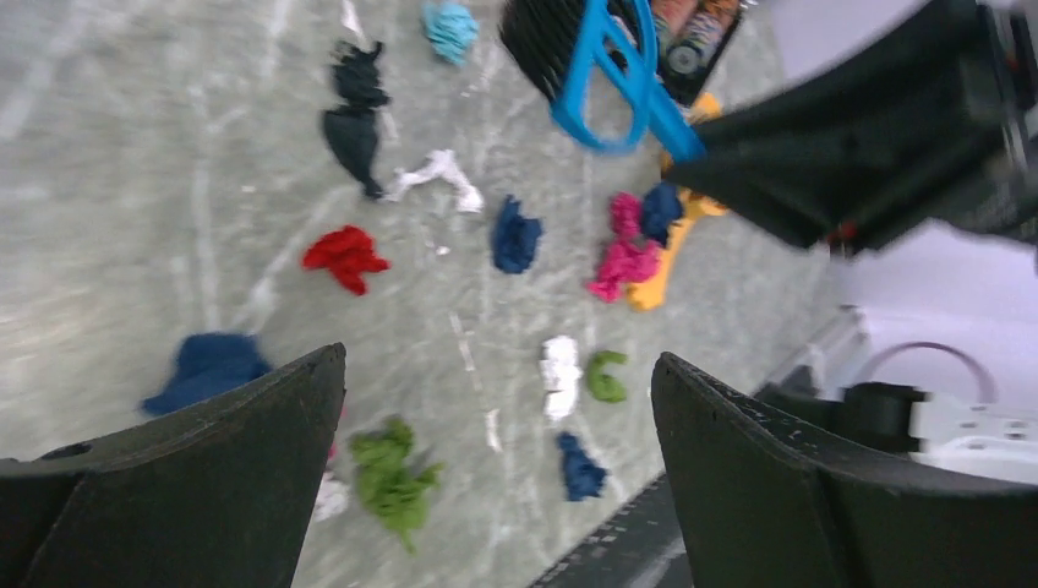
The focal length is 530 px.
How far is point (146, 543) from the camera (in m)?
0.072
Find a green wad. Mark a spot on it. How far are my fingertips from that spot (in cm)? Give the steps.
Where the fingertips would meet: at (495, 359), depth ≈ 14.9 cm
Green wad: at (389, 472), depth ≈ 32.7 cm
Forward = object depth - fingertip depth = 32.7 - 14.9 = 17.8 cm
Right of the fingertips ≈ -7.3 cm
Down from the fingertips ≈ 9.1 cm
Total distance = √(forward² + right² + down²) = √(17.8² + (-7.3)² + 9.1²) = 21.3 cm
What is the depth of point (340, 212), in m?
0.331
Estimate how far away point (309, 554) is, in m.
0.303
